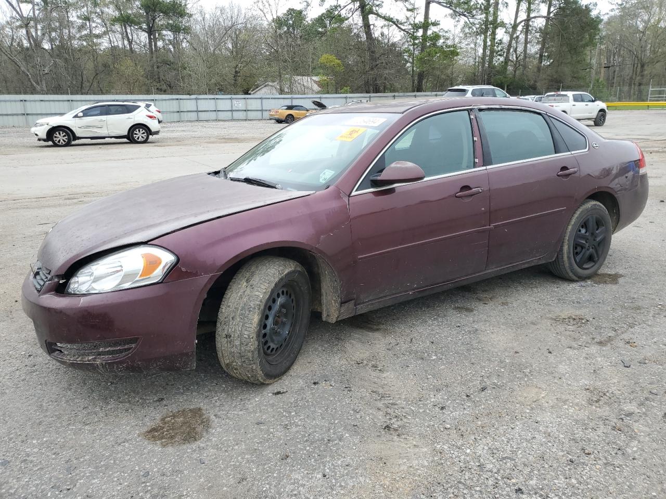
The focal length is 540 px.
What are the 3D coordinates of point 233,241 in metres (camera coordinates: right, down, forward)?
(-0.51, -0.04, 2.78)

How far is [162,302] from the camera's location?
2590mm

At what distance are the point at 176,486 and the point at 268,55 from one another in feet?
168

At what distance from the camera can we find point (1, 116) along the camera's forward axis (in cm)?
3070

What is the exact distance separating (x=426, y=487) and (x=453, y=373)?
1.00 meters

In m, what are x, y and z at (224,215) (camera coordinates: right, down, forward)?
(-0.58, -0.18, 2.86)

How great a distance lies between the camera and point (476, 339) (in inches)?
141

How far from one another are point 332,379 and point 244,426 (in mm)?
637

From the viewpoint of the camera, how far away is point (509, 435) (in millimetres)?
2557

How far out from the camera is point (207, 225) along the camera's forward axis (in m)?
2.77

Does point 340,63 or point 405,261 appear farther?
point 340,63

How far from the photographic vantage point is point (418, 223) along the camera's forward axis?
3475 millimetres

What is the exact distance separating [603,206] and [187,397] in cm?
372

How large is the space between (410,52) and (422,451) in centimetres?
4551

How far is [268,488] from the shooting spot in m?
2.23

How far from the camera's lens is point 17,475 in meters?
2.30

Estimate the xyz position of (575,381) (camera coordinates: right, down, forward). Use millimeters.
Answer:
(1377, 748, 3051)

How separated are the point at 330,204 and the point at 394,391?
3.69ft

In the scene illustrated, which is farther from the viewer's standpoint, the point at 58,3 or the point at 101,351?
the point at 58,3

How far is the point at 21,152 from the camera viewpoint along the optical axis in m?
17.1

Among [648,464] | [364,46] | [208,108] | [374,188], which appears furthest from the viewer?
[364,46]

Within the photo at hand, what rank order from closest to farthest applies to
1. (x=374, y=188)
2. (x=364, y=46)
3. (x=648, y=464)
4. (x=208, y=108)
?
(x=648, y=464)
(x=374, y=188)
(x=208, y=108)
(x=364, y=46)

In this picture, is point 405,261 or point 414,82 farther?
point 414,82
